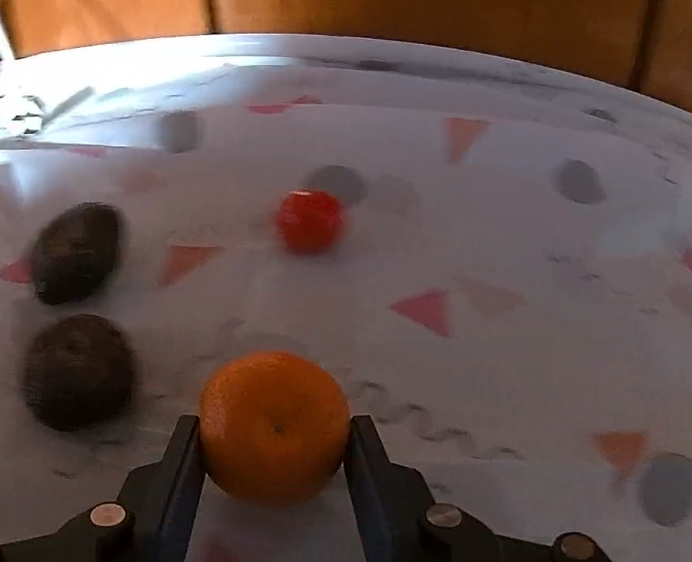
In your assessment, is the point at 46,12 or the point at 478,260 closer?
the point at 478,260

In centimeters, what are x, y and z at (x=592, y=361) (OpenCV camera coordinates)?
(9.9, 3.0, 16.3)

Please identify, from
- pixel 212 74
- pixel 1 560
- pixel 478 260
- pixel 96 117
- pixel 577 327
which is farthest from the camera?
pixel 212 74

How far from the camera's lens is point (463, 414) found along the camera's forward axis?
14.7cm

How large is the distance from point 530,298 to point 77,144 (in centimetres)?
27.0

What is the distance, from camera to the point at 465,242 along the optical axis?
20.9cm

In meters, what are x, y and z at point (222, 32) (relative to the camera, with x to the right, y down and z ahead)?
(-0.103, -0.227, 0.363)

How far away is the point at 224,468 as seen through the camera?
0.317ft

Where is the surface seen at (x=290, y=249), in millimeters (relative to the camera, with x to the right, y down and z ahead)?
(-24, -14, 200)

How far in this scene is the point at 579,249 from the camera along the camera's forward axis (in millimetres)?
209

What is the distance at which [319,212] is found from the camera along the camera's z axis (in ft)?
0.63

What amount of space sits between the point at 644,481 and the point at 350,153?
20.5 centimetres

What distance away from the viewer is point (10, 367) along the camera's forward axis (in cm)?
13.9

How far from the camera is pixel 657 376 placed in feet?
0.52

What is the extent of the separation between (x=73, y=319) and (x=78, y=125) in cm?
21.0

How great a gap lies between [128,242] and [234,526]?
14.0 centimetres

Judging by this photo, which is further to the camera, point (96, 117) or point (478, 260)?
point (96, 117)

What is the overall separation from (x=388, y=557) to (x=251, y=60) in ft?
1.21

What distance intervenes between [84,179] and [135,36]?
23.0cm

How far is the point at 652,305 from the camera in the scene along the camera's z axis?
18.8 centimetres

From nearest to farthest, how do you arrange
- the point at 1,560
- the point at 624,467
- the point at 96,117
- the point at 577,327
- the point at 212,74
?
1. the point at 1,560
2. the point at 624,467
3. the point at 577,327
4. the point at 96,117
5. the point at 212,74

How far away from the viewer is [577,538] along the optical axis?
0.07 meters

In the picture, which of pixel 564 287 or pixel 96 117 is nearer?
pixel 564 287
